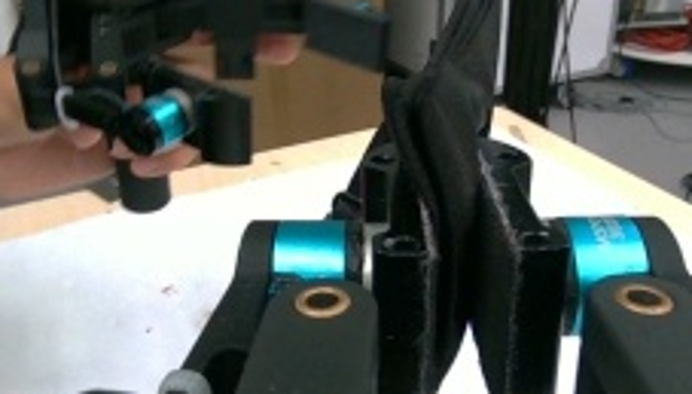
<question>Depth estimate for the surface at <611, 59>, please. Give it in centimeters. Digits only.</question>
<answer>264.7</answer>
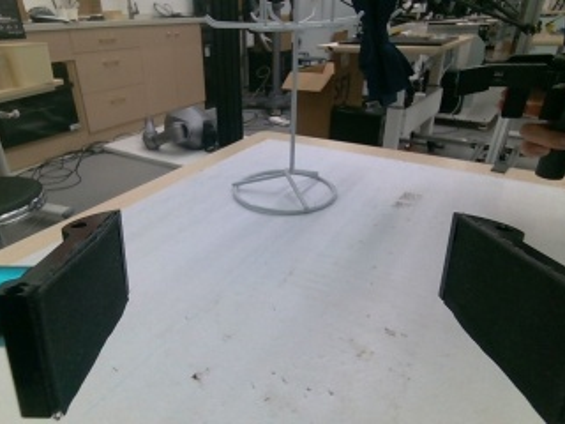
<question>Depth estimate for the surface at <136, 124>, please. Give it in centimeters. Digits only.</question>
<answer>300.2</answer>
